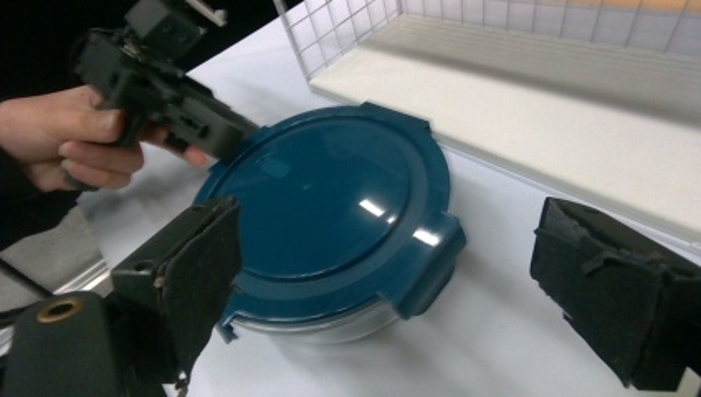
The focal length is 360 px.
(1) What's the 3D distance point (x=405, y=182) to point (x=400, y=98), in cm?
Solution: 16.4 cm
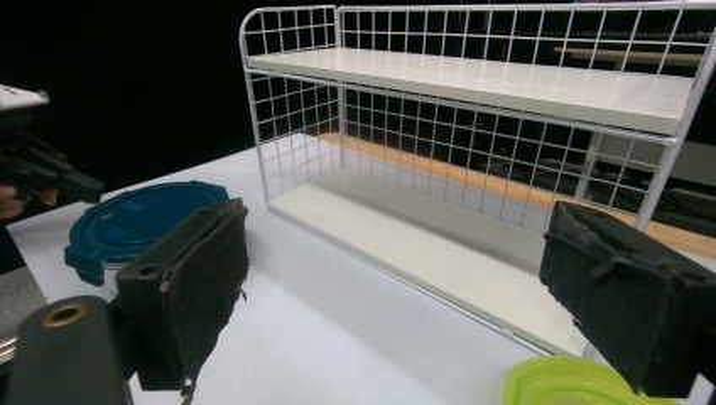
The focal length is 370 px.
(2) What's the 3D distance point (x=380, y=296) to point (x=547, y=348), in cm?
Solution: 14.8 cm
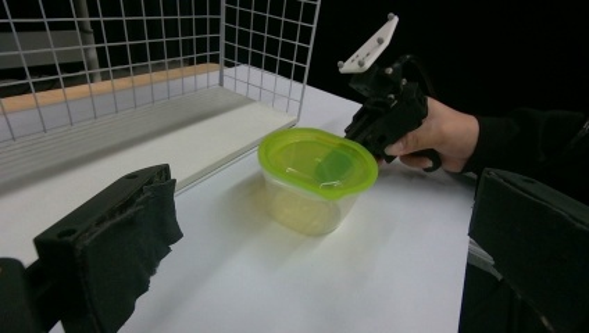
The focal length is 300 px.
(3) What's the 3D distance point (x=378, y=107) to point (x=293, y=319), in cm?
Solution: 22.1 cm
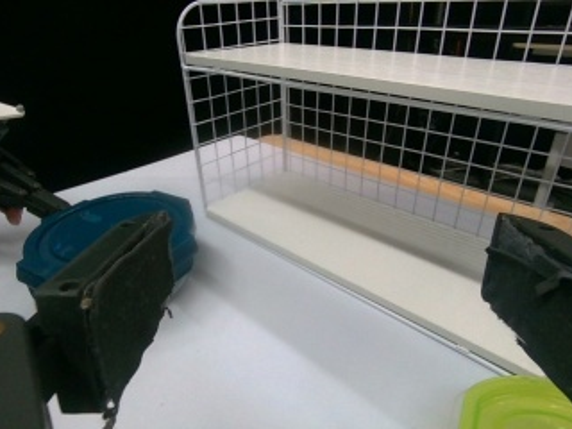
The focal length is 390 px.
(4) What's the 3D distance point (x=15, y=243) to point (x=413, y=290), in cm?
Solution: 45.4 cm
